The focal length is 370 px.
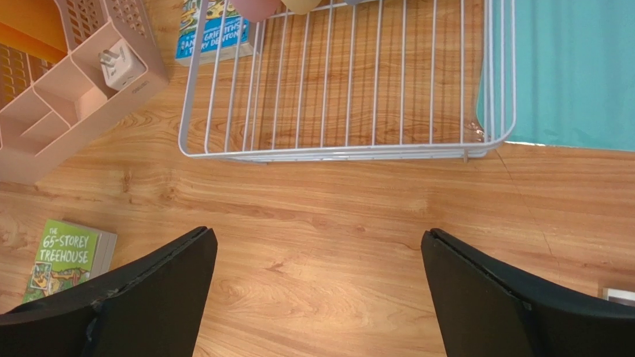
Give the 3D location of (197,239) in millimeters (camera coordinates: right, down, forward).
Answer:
(-41, 21, 128)

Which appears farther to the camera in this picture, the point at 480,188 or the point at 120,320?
the point at 480,188

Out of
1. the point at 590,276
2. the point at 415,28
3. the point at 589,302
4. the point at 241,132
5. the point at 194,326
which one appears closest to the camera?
the point at 589,302

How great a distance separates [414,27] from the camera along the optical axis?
434 millimetres

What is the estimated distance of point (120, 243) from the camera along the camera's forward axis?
535 millimetres

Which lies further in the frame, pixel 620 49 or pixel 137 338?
pixel 620 49

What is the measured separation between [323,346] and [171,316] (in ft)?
1.073

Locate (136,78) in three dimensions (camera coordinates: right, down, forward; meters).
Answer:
(-0.257, -0.141, 0.532)

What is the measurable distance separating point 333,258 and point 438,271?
0.294 meters

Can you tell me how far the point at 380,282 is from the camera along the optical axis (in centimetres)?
38.7

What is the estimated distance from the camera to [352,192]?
1.378 feet

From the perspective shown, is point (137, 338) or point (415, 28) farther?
point (415, 28)

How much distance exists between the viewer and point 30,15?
19.89 inches

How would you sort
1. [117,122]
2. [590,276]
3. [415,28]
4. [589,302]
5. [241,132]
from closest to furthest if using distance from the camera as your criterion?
1. [589,302]
2. [590,276]
3. [415,28]
4. [241,132]
5. [117,122]

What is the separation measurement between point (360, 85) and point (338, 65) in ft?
0.141

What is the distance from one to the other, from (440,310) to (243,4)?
387 millimetres

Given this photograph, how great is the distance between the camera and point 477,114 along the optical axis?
38.6 centimetres

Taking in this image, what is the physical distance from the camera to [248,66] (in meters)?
0.515

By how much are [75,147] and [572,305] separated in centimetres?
69.9

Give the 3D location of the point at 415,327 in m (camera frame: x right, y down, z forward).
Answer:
(0.098, 0.148, 0.365)

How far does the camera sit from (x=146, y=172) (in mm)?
545

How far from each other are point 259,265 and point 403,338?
0.182 metres

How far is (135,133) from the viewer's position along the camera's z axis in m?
0.571
